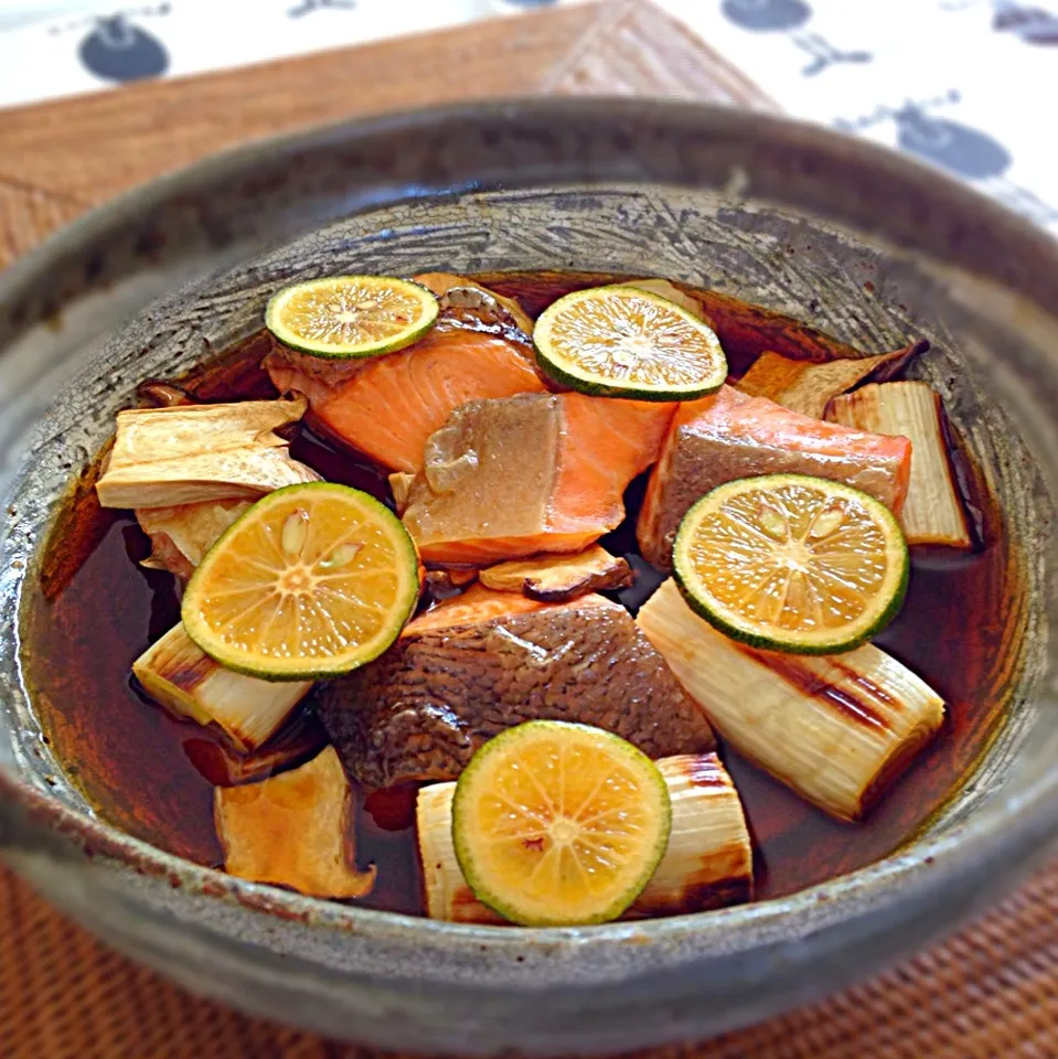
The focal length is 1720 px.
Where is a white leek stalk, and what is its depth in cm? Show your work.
Location: (801, 707)
Edges: (636, 619), (911, 758)
Apparent size = √((911 − 636)² + (758 − 619)²) = 308 px
Physical size ≈ 5.7 cm
Depth = focal length × physical size / apparent size = 1720 × 5.7 / 308 = 31.8 cm
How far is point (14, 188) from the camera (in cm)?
45.1
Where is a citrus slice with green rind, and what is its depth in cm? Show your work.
Location: (305, 584)
Edges: (188, 630), (413, 544)
Apparent size = √((413 − 188)² + (630 − 544)²) = 241 px
Physical size ≈ 4.5 cm
Depth = focal length × physical size / apparent size = 1720 × 4.5 / 241 = 32.1 cm
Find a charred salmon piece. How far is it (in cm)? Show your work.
Location: (504, 685)
Edges: (319, 708), (666, 669)
Apparent size = √((666 − 319)² + (708 − 669)²) = 349 px
Physical size ≈ 6.5 cm
Depth = focal length × physical size / apparent size = 1720 × 6.5 / 349 = 32.0 cm
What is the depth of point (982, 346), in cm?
35.0
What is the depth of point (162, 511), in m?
0.34
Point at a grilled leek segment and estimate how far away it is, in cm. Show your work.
Location: (671, 886)
Edges: (423, 863), (747, 836)
Apparent size = √((747 − 423)² + (863 − 836)²) = 325 px
Physical size ≈ 5.7 cm
Depth = focal length × physical size / apparent size = 1720 × 5.7 / 325 = 30.2 cm
